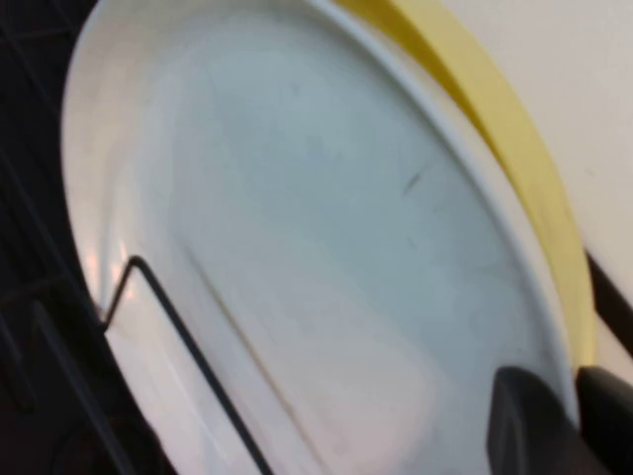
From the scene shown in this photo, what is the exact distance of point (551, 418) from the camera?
92 millimetres

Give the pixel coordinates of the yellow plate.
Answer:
(496, 109)

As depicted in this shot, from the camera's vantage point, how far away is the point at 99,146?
19.4 cm

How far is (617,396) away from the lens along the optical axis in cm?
9.8

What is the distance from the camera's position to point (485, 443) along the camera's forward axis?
13.2 centimetres

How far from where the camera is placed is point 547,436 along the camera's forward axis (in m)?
0.087

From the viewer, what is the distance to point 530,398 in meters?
0.098

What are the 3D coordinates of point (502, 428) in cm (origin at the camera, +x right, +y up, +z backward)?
(3.4, -3.2, -10.5)

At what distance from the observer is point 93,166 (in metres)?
0.199

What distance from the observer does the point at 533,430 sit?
88 millimetres
